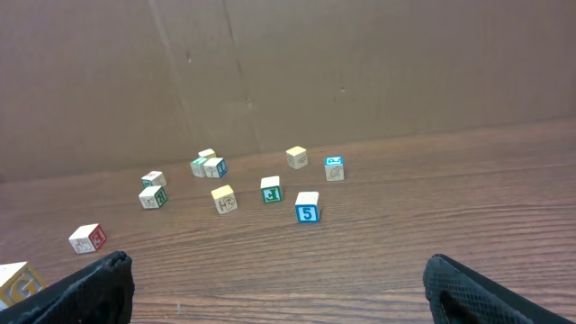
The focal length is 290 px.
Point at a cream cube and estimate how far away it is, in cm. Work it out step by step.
Pixel: (297, 156)
Endpoints: (295, 147), (299, 168)
Span in the image = sqrt((299 - 295)**2 + (168 - 147)**2) = 21 px
Actual span ~ 4.1 cm
Distance = focal length * actual span / span in the image = 290 * 4.1 / 21 = 56.6 cm
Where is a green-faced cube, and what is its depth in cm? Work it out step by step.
Pixel: (271, 189)
Endpoints: (269, 177), (273, 201)
Span in the image = sqrt((273 - 269)**2 + (201 - 177)**2) = 24 px
Actual span ~ 3.8 cm
Distance = focal length * actual span / span in the image = 290 * 3.8 / 24 = 45.9 cm
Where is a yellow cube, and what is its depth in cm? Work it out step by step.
Pixel: (222, 193)
Endpoints: (220, 187), (228, 211)
Span in the image = sqrt((228 - 220)**2 + (211 - 187)**2) = 25 px
Actual span ~ 4.0 cm
Distance = focal length * actual span / span in the image = 290 * 4.0 / 25 = 46.4 cm
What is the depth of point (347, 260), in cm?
33.0
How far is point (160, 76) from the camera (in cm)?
60.3
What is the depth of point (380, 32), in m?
0.518
